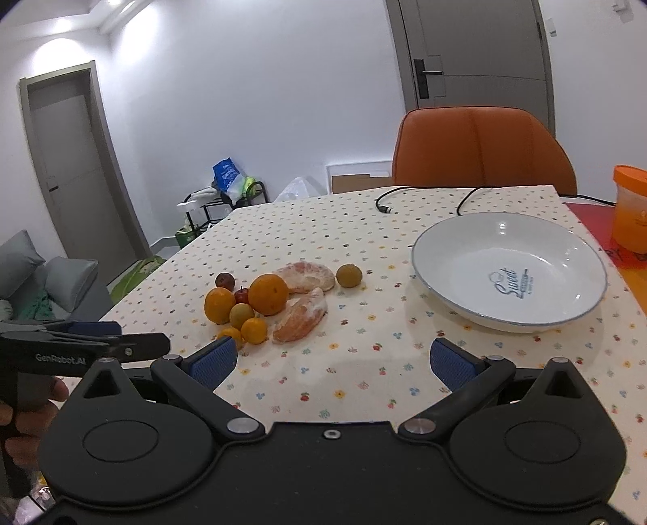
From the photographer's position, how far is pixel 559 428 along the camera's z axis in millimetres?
45

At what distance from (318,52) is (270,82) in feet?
1.175

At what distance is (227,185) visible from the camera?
1811mm

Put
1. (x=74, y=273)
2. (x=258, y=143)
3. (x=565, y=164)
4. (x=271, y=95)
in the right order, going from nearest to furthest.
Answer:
(x=565, y=164) < (x=74, y=273) < (x=271, y=95) < (x=258, y=143)

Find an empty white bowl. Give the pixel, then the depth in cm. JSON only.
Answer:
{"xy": [510, 265], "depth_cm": 29.1}

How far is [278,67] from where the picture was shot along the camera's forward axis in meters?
1.506

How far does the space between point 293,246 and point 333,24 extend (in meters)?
1.579

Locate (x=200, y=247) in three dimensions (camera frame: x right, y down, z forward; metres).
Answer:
(-0.238, -0.036, 0.508)

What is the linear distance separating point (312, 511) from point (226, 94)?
7.030 feet

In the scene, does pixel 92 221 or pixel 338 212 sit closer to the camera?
pixel 338 212

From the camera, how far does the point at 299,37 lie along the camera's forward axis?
137.3 centimetres

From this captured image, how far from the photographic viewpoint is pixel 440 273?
290mm

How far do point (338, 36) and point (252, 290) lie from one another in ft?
5.467

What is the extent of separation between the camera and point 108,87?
5.787 ft

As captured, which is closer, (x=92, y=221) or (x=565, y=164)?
(x=565, y=164)

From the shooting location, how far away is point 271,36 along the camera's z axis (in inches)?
55.09

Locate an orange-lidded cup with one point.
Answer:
(630, 208)

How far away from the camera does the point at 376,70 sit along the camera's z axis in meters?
1.384

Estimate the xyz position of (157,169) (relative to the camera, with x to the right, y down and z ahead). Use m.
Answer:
(-1.484, -0.835, 2.163)
